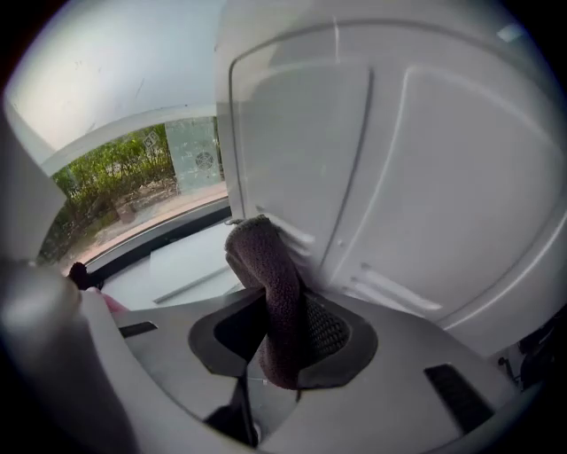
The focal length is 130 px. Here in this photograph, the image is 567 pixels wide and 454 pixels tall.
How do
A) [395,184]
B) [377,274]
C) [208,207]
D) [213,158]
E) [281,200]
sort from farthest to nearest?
[213,158]
[208,207]
[281,200]
[377,274]
[395,184]

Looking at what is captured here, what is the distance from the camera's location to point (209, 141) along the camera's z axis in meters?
0.69

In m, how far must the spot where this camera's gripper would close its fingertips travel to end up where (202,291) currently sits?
0.30

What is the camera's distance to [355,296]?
78mm

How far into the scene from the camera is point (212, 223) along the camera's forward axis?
48.3 centimetres

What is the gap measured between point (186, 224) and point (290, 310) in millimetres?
487

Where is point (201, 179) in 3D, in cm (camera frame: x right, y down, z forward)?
(-53.7, -28.4, 76.5)

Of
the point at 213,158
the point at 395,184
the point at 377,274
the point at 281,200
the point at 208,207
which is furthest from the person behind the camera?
the point at 213,158

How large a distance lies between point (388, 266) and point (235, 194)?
0.417 ft

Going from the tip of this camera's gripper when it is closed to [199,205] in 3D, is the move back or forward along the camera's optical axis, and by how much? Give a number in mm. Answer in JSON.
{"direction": "forward", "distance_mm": 403}

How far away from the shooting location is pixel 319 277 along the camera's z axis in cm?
9.1

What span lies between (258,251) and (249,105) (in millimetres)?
98

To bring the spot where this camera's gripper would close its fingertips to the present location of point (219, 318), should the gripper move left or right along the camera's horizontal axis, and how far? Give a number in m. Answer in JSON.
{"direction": "left", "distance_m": 0.025}

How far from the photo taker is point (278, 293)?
88 millimetres

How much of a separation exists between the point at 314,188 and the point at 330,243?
0.105 feet

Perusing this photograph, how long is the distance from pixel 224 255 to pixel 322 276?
1.163 ft

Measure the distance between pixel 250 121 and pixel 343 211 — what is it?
78mm

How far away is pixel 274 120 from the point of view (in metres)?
0.06

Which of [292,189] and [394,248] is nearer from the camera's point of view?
[394,248]

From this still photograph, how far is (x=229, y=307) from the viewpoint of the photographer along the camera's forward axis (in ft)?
0.22

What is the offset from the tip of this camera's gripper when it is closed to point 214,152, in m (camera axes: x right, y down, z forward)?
(-0.438, -0.509, 0.635)

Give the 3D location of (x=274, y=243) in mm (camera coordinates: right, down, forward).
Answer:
(-8, 15, 99)

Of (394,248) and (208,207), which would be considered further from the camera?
(208,207)

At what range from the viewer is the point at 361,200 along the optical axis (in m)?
0.05

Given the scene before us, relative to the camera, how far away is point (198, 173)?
2.428 feet

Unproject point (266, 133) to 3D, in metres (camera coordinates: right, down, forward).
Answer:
(-0.011, -0.052, 0.069)
